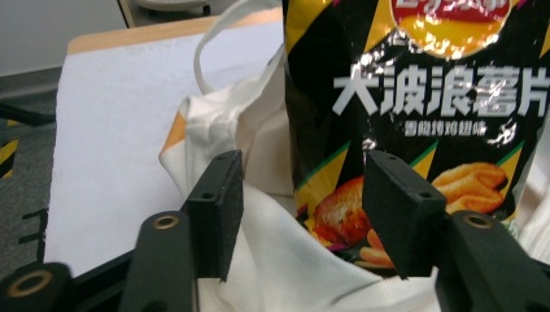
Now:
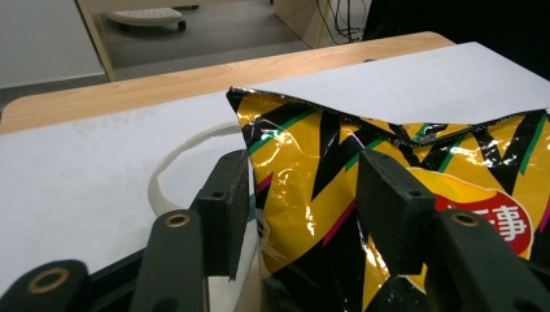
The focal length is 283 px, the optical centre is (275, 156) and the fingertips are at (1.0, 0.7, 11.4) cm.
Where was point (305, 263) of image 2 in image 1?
[317, 27]
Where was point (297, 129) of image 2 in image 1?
out of view
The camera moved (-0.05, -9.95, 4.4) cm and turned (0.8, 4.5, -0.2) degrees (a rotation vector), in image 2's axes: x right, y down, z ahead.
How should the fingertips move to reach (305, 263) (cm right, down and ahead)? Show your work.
Same point in image 1: (317, 27)
Lens distortion: small
With the camera's turn undone = (317, 27) rotated by (-0.8, -4.5, 0.2) degrees = (295, 33)
Shift in y = 33 - 263 = -230 px
Pixels from centre = 33 - 156 = -123 px
Depth = (focal length · move down - pixels from centre · move ahead) / shift = (283 · (-9.95) - (-123) · 4.4) / (-230) = (-2815.85 - (-541.2)) / (-230) = -2274.65 / (-230) = 9.9 cm
Right of the camera = (x - centre x) · depth / focal length = (305 - 275) · 9.9 / 283 = 1.0 cm
Down from the camera = (y - centre y) · depth / focal length = (263 - 156) · 9.9 / 283 = 3.7 cm
Offset = (right, down, depth) - fingertips = (1.0, 3.7, 9.9) - (1.0, 0.7, 11.4) = (0.0, 3.0, -1.5) cm
Would the fingertips close on that exact spot? no
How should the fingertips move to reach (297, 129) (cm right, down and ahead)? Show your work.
Same point in image 1: out of view, so can't triangulate
Estimated depth ≈ 12.2 cm
Right of the camera = (x - centre x) · depth / focal length = (297 - 275) · 12.2 / 283 = 0.9 cm
Down from the camera = (y - centre y) · depth / focal length = (129 - 156) · 12.2 / 283 = -1.2 cm
Offset = (right, down, depth) - fingertips = (0.9, -1.2, 12.2) - (1.0, 0.7, 11.4) = (-0.1, -1.9, 0.8) cm
Would the fingertips close on that exact spot? maybe
